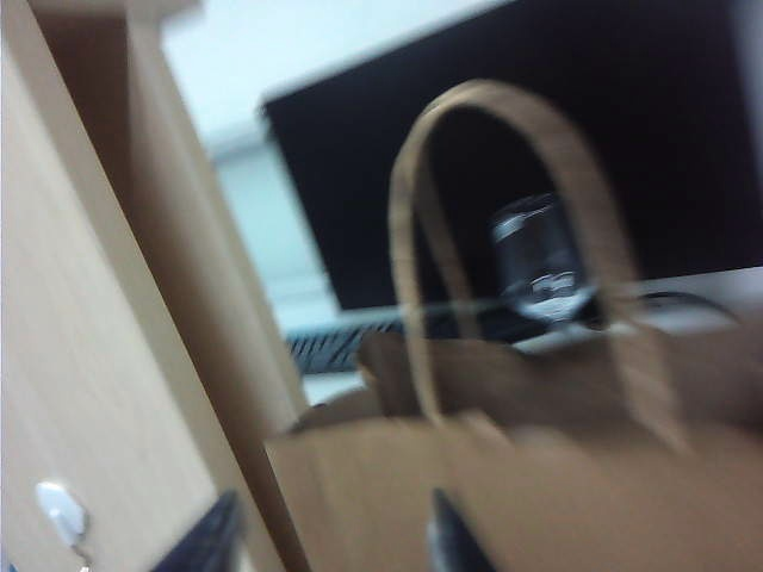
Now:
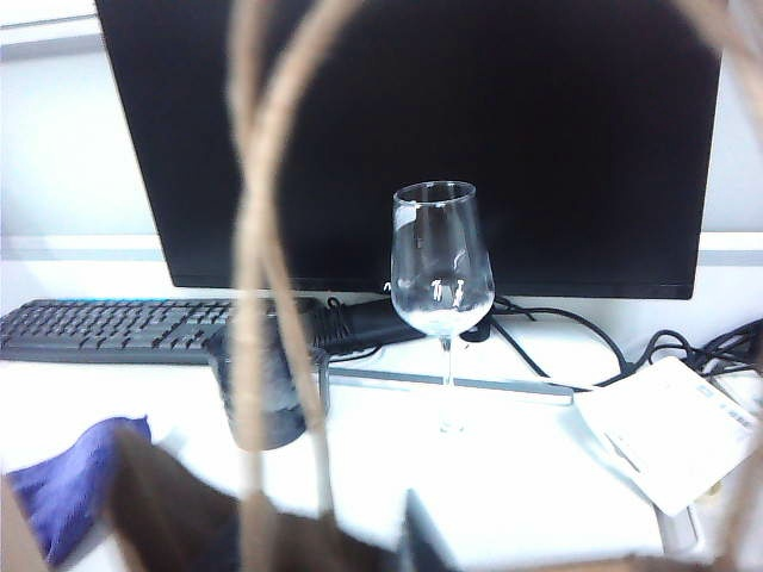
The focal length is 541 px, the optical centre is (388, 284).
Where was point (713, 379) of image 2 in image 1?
out of view
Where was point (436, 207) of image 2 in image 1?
[534, 218]
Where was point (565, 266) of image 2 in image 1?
[664, 251]
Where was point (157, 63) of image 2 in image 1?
[318, 148]
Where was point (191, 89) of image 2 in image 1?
[343, 162]
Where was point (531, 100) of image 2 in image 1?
[606, 121]
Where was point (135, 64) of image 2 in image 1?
[303, 152]
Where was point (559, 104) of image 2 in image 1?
[631, 119]
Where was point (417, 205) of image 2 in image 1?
[519, 219]
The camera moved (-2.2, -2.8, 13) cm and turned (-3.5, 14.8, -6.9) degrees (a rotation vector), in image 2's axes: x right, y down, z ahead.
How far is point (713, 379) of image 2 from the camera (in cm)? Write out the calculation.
Same point in image 1: out of view, so can't triangulate
Depth ≈ 55.0 cm
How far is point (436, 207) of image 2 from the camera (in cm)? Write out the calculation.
Same point in image 1: (534, 218)
Lens distortion: small
With the camera's turn undone = (534, 218) rotated by (3.5, -14.8, 6.9) degrees = (400, 196)
Parallax in x = 400 - 436 = -36 px
Pixels from centre = 400 - 388 = 12 px
Depth = (focal length * move right - pixels from centre * move ahead) / parallax = (541 * (-2.2) - 12 * 13) / (-36) = (-1190.2 - 156) / (-36) = -1346.2 / (-36) = 37.4 cm
